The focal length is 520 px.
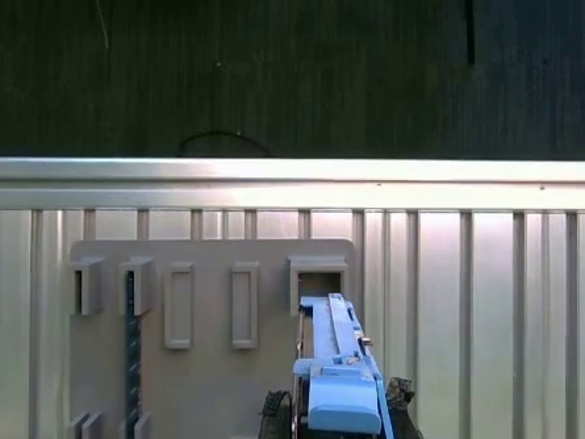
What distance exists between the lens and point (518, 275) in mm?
383

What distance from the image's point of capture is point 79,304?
1.182 feet

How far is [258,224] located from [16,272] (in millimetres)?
182

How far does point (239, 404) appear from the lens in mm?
378

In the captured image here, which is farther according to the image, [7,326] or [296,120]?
[296,120]

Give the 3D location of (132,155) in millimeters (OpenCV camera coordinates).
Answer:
(-380, -152, 1234)

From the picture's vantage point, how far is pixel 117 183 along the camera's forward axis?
38.4 centimetres

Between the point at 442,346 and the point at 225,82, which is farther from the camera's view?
the point at 225,82

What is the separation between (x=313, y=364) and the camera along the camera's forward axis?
0.160 meters

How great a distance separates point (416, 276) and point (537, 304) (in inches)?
3.63

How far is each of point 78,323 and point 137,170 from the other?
0.118 m

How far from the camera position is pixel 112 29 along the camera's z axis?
4.027 feet

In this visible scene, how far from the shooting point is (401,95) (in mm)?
1218

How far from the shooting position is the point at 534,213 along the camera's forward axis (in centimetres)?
38.2

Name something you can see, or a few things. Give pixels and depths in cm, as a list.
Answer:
- fixture plate [212,380]: 37.7 cm

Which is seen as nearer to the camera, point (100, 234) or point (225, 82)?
point (100, 234)

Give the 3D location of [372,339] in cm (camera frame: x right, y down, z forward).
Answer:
(5.9, 8.7, 38.3)

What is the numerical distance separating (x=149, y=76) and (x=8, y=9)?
379 millimetres
